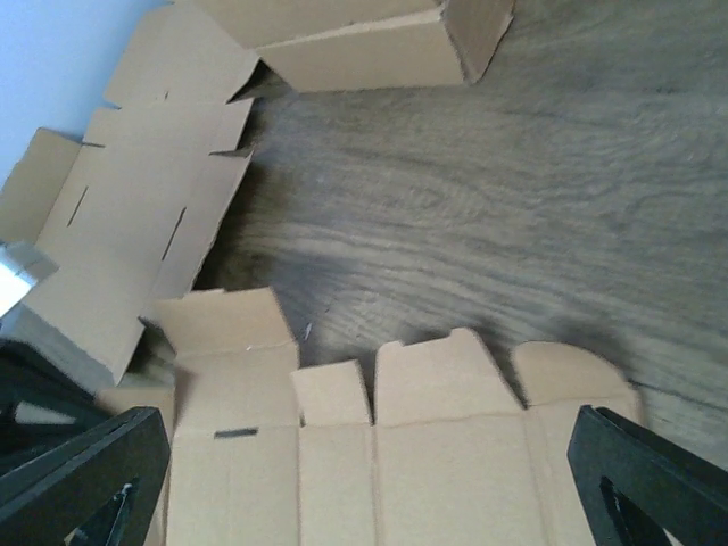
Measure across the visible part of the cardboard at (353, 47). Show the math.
Real size ≈ 19.3 cm
Edges: (258, 53), (499, 40)
Size in the image = √((499 - 258)² + (53 - 40)²) = 241 px
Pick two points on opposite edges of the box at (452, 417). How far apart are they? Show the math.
Real size ≈ 27.5 cm
Edges: (178, 417), (639, 417)
Size in the image = 639 - 178 = 461 px
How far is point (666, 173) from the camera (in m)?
0.226
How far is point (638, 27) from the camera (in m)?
0.258
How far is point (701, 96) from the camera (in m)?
0.228
